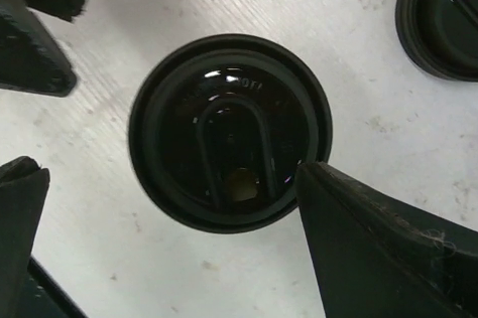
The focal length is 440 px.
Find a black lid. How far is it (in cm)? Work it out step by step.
Location: (229, 119)
Edge pixels: (171, 216), (284, 49)
Size in the image = sqrt((284 - 171)^2 + (216 - 49)^2) = 202 px
Real size: about 8.7 cm
Distance = focal length * real size / size in the image = 440 * 8.7 / 202 = 19.0 cm
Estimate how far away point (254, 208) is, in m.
0.18
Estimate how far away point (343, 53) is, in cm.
29.2
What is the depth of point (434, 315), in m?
0.07
